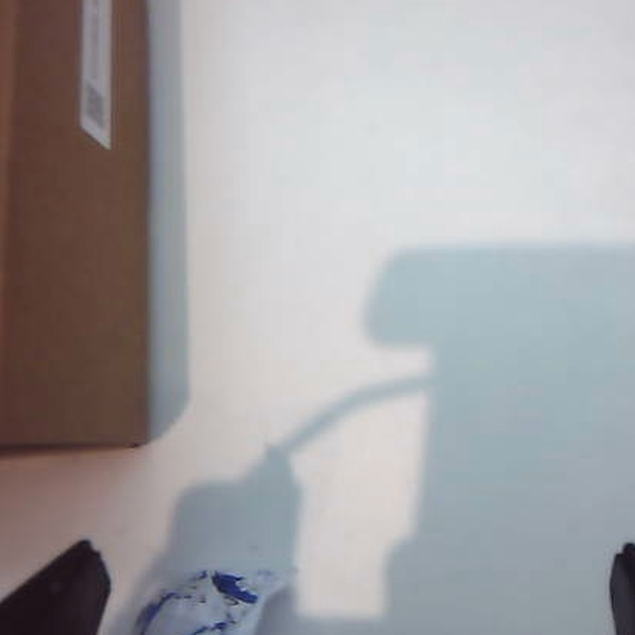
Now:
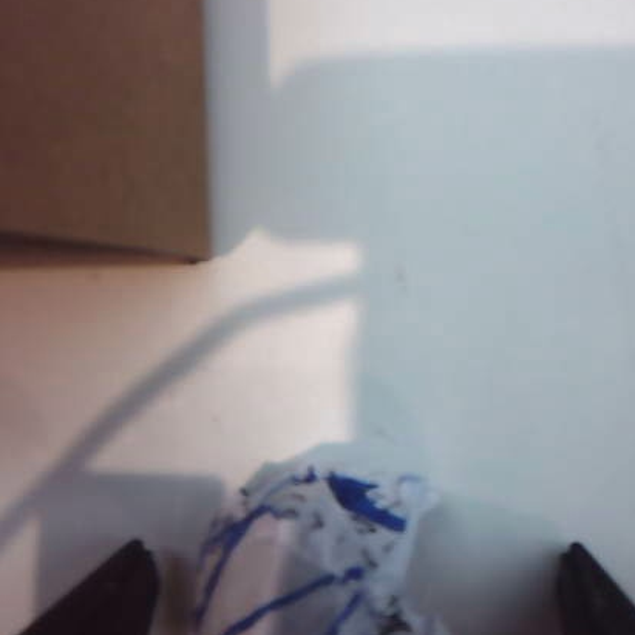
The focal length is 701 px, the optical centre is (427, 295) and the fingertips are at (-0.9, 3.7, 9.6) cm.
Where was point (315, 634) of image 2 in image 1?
out of view
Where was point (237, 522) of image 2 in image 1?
[155, 606]
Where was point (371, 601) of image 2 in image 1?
out of view
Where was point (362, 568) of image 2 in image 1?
[226, 623]
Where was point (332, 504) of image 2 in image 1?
[213, 590]
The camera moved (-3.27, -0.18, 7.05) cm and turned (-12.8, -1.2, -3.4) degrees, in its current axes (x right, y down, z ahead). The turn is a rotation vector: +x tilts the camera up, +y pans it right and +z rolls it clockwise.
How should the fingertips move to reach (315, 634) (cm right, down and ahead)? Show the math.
Same point in image 1: out of view, so can't triangulate
Depth by eye ≈ 7.9 cm
Right of the camera = (x - centre x) * depth / focal length = (315 - 427) * 7.9 / 701 = -1.3 cm
Down from the camera = (y - centre y) * depth / focal length = (634 - 295) * 7.9 / 701 = 3.8 cm
From the fingertips = (right, down, depth) - fingertips = (-1.3, 3.8, 7.9) - (-0.9, 3.7, 9.6) = (-0.4, 0.1, -1.7) cm
Between the fingers? yes
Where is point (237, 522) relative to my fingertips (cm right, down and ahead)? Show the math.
Same point in image 1: (155, 606)
Lens distortion: small
Without the rotation = (155, 606) rotated by (12.8, 1.2, 3.4) degrees = (177, 417)
Shift in y = 417 - 522 = -105 px
Pixels from centre = 417 - 295 = 122 px
Depth = (focal length * move down - pixels from centre * move ahead) / shift = (701 * (-0.18) - 122 * 7.05) / (-105) = (-126.18 - 860.1) / (-105) = -986.28 / (-105) = 9.4 cm
Right of the camera = (x - centre x) * depth / focal length = (237 - 427) * 9.4 / 701 = -2.5 cm
Down from the camera = (y - centre y) * depth / focal length = (522 - 295) * 9.4 / 701 = 3.0 cm
From the fingertips = (right, down, depth) - fingertips = (-2.5, 3.0, 9.4) - (-0.9, 3.7, 9.6) = (-1.6, -0.7, -0.2) cm
Between the fingers? yes
